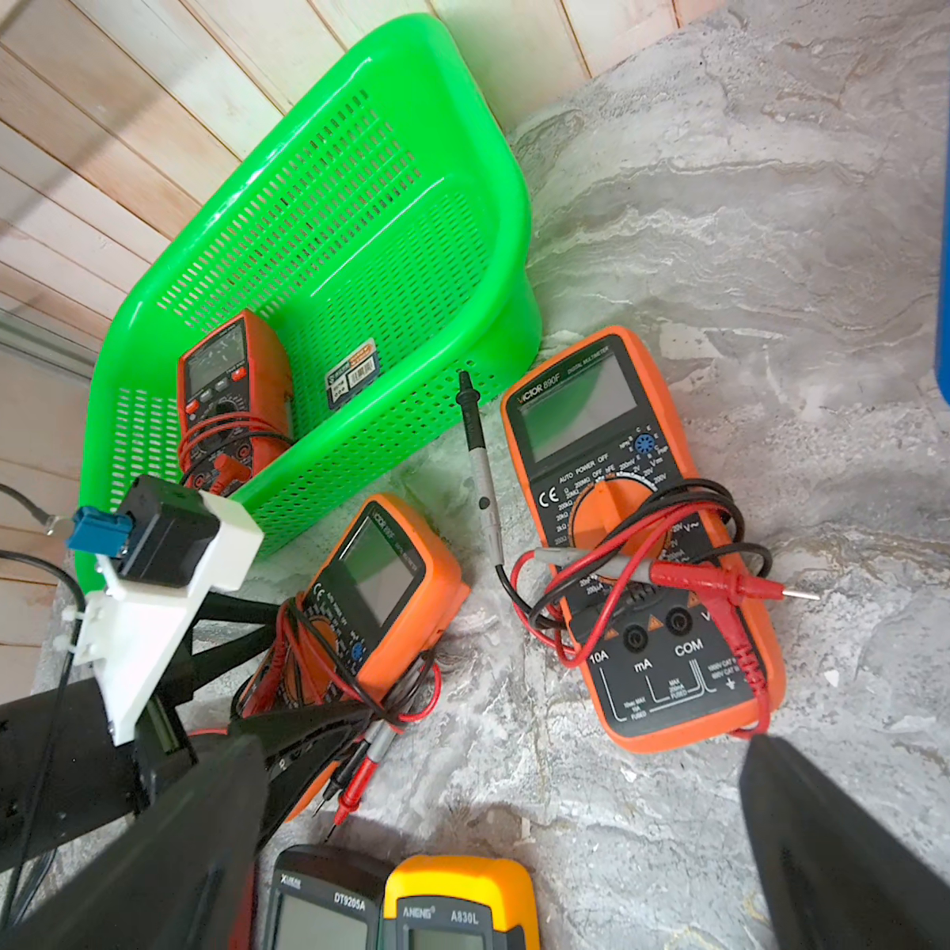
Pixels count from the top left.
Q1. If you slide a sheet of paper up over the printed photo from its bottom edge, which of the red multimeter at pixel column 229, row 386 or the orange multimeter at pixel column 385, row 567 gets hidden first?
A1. the orange multimeter

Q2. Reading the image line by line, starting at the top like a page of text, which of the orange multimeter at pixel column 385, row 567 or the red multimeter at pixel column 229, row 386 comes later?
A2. the orange multimeter

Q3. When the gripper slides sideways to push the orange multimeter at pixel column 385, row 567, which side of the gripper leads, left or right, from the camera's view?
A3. left

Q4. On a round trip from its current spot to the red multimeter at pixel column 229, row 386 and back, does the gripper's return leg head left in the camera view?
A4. no

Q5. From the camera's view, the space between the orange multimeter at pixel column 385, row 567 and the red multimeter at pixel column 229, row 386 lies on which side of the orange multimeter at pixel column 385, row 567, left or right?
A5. left

